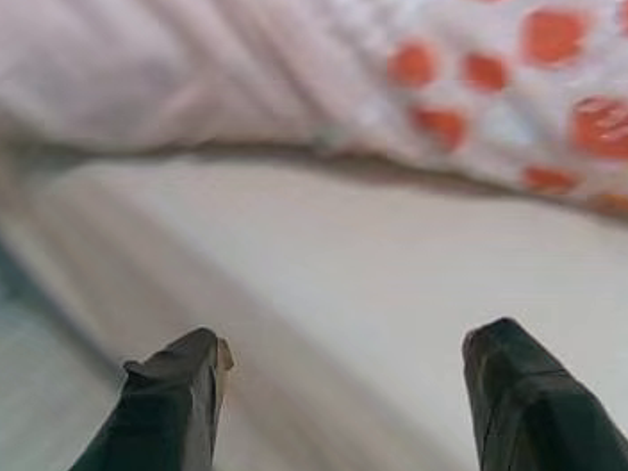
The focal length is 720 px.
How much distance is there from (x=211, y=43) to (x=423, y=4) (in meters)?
0.103

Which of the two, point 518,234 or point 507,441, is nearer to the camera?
point 507,441

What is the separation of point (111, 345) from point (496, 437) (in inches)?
19.37

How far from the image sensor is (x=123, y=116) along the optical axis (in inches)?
15.53

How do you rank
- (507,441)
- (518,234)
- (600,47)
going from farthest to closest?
(518,234) → (600,47) → (507,441)

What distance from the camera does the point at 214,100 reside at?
376 mm

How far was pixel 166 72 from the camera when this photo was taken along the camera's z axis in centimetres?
37.0

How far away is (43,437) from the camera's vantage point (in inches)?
30.69

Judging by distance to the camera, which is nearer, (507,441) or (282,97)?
(507,441)

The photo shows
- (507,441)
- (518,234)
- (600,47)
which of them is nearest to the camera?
(507,441)

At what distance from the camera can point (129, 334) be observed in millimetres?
504

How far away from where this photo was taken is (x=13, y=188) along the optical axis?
0.518m

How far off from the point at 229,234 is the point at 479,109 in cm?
14.8

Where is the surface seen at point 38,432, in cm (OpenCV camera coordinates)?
(-30.7, 22.0, 78.3)

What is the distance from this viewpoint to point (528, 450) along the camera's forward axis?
0.078 m

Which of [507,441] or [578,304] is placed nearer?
[507,441]

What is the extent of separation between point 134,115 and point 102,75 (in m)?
0.027

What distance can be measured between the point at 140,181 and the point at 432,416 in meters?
0.217

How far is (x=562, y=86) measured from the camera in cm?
34.5

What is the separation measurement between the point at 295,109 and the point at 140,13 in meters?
0.091

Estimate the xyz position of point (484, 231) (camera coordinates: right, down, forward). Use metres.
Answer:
(0.093, -0.002, 0.403)

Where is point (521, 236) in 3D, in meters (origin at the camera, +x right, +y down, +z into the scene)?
(0.112, 0.001, 0.400)

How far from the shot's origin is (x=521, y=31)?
1.119ft
